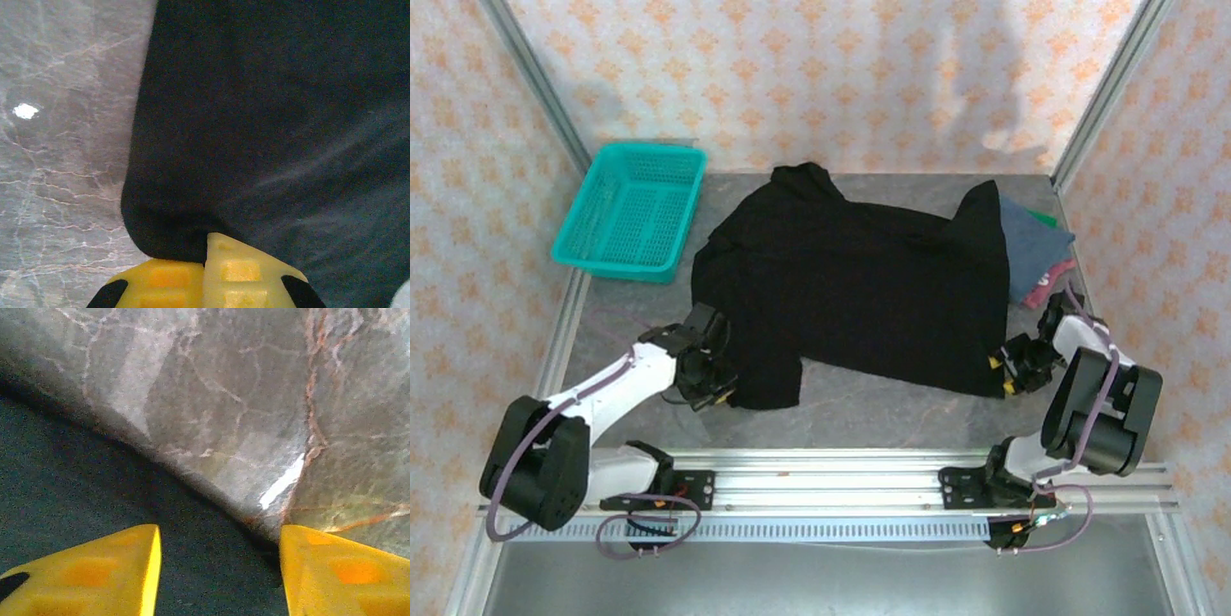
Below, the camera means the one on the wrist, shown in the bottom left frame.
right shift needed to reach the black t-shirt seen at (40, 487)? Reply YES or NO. NO
